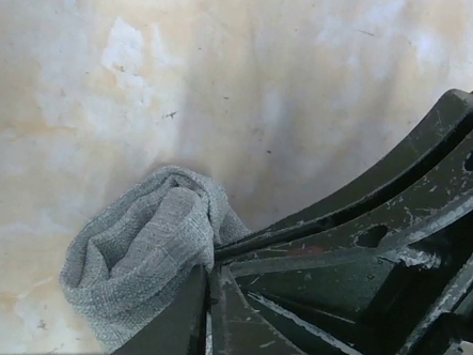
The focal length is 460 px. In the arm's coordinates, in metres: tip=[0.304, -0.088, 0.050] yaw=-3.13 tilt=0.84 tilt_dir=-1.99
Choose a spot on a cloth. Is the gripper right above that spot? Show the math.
Cloth: at (154, 234)
Spot straight below the gripper: (172, 256)
Offset right in the image ≈ -0.015 m
Offset up in the image ≈ 0.013 m
Image right, in the arm's axes = (cos(yaw), sin(yaw)) = (cos(-3.13), sin(-3.13)) = (-1.000, -0.012)
Image up, in the arm's axes = (-sin(yaw), cos(yaw)) = (0.012, -1.000)
Move = offset right * image right + offset up * image up = -0.015 * (-1.000, -0.012) + 0.013 * (0.012, -1.000) = (0.015, -0.013) m
New position = tip + move = (0.304, -0.088) + (0.015, -0.013) = (0.319, -0.101) m
Length of the move = sqrt(0.015^2 + (-0.013)^2) = 0.01985 m
Lined up (within 0.02 m)? 0.01985 < 0.02, so yes
